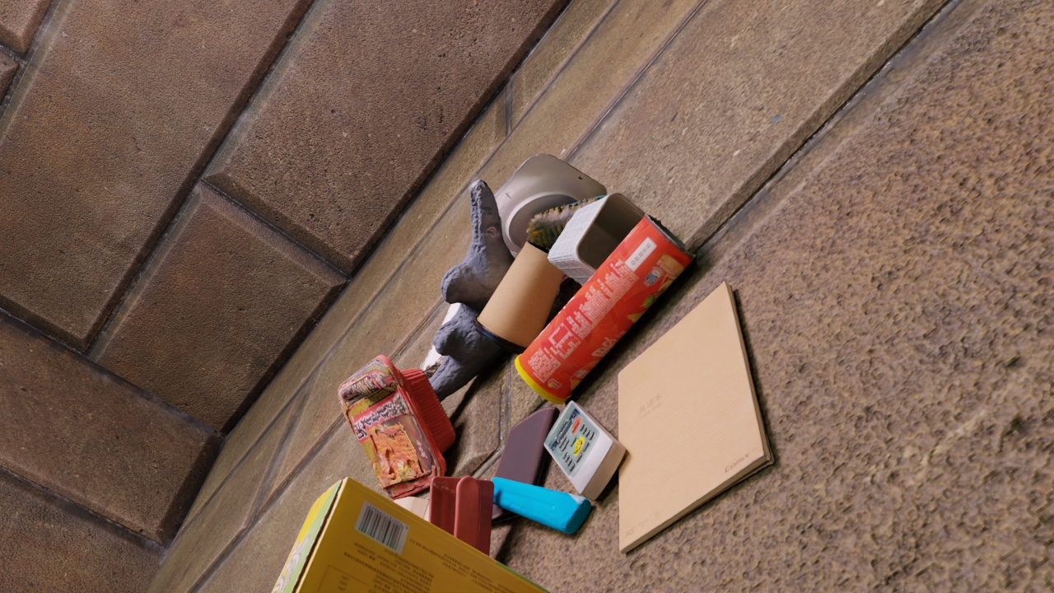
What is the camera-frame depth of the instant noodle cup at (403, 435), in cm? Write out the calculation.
Edges: (366, 364), (428, 487)
Actual span across the line of sight ≈ 19.1 cm
Span in pixels = √((428 − 366)² + (487 − 364)²) = 138 px
Focal length ≈ 760 px
Depth = focal length × actual span ÷ span in pixels = 760 × 19.1 ÷ 138 = 105.2 cm
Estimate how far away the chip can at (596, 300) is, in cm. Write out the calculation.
Edges: (671, 234), (533, 389)
Actual span across the line of sight ≈ 21.9 cm
Span in pixels = √((671 − 533)² + (389 − 234)²) = 208 px
Depth = focal length × actual span ÷ span in pixels = 760 × 21.9 ÷ 208 = 80.0 cm
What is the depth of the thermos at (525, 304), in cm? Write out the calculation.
Edges: (546, 253), (492, 337)
Actual span across the line of sight ≈ 12.8 cm
Span in pixels = √((546 − 492)² + (337 − 253)²) = 100 px
Depth = focal length × actual span ÷ span in pixels = 760 × 12.8 ÷ 100 = 97.3 cm
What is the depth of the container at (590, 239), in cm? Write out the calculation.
Edges: (625, 196), (560, 270)
Actual span across the line of sight ≈ 11.5 cm
Span in pixels = √((625 − 560)² + (270 − 196)²) = 98 px
Depth = focal length × actual span ÷ span in pixels = 760 × 11.5 ÷ 98 = 89.2 cm
